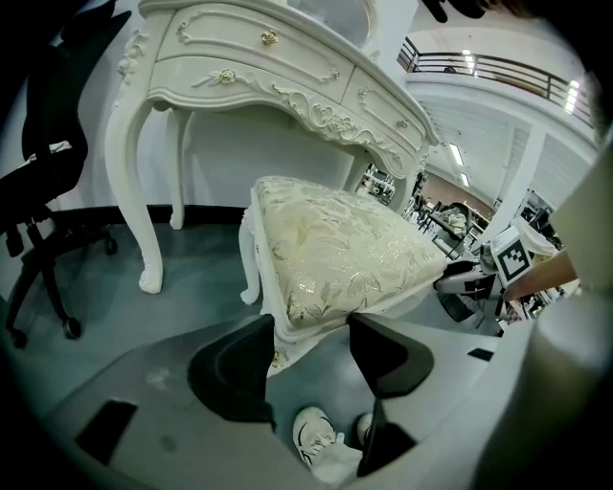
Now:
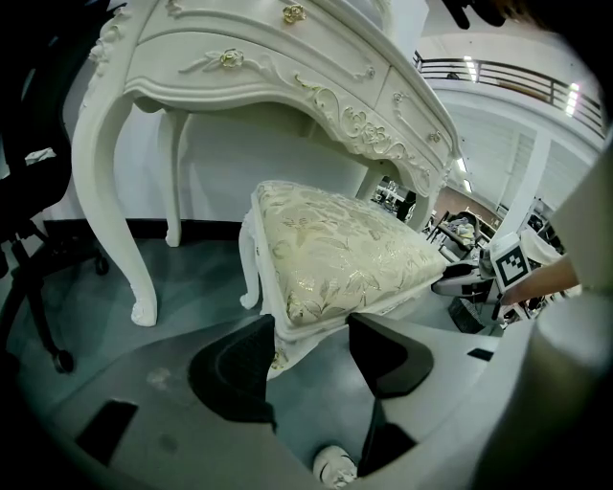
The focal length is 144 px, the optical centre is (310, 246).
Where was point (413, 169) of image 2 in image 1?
[383, 153]
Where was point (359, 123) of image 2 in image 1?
[326, 116]
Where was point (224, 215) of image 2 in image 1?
[223, 201]
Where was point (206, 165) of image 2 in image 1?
[207, 156]
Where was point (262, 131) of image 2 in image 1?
[256, 126]
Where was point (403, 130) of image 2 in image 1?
[370, 119]
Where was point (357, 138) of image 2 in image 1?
[325, 128]
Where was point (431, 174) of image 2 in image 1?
[403, 157]
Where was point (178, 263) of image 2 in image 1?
[181, 242]
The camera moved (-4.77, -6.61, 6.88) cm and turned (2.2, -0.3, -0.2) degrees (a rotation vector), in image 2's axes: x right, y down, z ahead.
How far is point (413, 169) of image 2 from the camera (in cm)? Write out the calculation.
In image 1: (383, 153)
Lens distortion: too large to triangulate
Depth by eye ≈ 31.2 cm
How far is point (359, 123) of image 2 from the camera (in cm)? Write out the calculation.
In image 1: (326, 116)
Lens distortion: too large to triangulate
Depth by eye ≈ 20.5 cm
